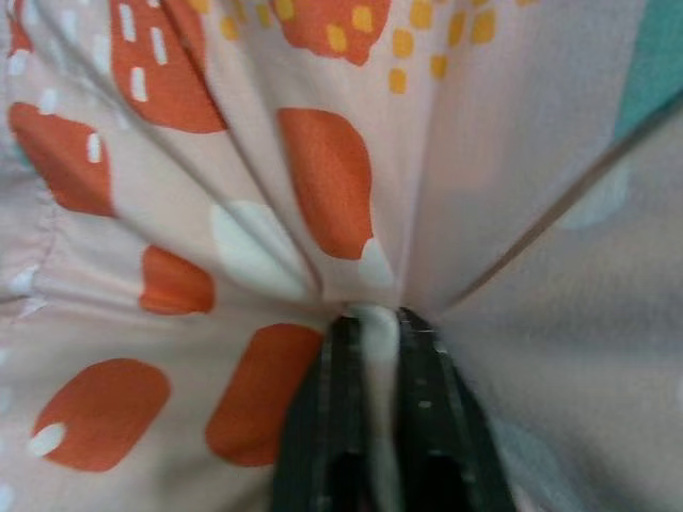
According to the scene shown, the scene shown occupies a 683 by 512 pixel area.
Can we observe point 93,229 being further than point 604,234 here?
Yes

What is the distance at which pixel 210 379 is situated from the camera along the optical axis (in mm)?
95

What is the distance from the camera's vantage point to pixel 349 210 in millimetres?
82

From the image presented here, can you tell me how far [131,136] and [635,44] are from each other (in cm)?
9.3

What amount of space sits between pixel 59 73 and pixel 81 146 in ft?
0.056

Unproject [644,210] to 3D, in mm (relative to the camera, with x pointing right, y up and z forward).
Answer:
(47, 7, 67)

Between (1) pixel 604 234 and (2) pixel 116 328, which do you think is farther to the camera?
(2) pixel 116 328

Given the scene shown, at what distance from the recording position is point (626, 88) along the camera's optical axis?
2.60 inches

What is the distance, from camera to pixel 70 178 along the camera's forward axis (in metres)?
0.094

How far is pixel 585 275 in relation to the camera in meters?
0.072

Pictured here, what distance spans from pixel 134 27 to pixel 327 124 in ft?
0.152

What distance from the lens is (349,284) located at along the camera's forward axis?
0.289 feet

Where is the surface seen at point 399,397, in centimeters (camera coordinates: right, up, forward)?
(1.0, -2.6, 7.8)

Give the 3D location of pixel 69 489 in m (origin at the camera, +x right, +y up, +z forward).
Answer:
(-0.054, -0.046, 0.085)

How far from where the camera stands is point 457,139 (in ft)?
0.261

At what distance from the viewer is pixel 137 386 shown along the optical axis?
9.3cm

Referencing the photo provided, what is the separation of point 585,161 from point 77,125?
0.328ft

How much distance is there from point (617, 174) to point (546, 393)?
1.52 inches

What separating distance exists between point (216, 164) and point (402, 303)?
48 millimetres

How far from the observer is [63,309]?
9.7 cm
